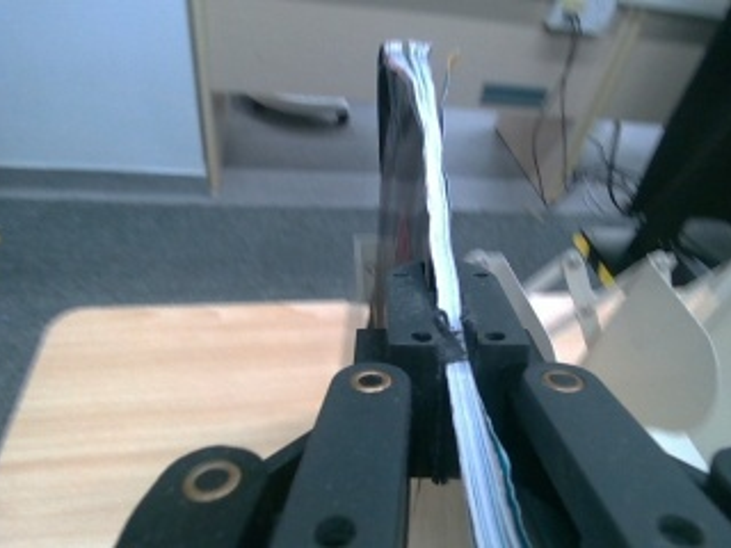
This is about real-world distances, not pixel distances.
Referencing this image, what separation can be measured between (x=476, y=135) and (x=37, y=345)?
1.697 meters

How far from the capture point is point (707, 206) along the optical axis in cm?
138.7

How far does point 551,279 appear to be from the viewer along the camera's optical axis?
1.081 feet

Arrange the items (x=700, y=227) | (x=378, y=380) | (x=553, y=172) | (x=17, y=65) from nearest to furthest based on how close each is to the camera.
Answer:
(x=378, y=380) → (x=17, y=65) → (x=700, y=227) → (x=553, y=172)

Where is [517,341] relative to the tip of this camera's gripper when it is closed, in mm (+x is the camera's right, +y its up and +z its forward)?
(10, -3, -36)

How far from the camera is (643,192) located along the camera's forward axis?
1508 millimetres

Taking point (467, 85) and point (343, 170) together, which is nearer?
point (467, 85)

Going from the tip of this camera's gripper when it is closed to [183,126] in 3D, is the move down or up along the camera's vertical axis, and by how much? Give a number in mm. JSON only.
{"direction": "up", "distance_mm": 425}

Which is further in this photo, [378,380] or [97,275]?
[97,275]

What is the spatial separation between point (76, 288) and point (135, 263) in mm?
151

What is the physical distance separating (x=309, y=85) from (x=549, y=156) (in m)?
0.889

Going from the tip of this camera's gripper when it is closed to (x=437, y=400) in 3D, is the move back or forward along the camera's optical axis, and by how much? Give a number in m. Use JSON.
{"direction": "back", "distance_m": 0.034}

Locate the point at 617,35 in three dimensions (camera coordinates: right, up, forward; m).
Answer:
(0.729, 0.690, 1.394)

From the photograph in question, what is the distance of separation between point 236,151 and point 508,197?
38.96 inches

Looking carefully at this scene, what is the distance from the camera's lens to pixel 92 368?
38.7 centimetres

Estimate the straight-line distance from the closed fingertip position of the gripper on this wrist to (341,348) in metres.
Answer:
0.323

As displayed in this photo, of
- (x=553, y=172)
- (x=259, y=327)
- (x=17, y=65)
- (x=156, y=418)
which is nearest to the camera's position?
(x=156, y=418)

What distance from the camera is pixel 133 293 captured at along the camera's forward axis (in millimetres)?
1257

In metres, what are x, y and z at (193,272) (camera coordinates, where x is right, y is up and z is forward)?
(-0.455, 0.003, 1.330)

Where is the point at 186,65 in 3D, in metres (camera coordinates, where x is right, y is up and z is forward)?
(-0.464, 0.543, 1.300)

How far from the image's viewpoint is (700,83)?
4.128 feet

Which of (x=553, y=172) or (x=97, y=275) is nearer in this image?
(x=97, y=275)

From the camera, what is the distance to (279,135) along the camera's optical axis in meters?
1.893

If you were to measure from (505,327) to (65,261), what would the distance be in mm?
1472

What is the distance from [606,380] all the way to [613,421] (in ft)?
1.168

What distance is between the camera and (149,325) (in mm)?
423

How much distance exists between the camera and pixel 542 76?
1.464 metres
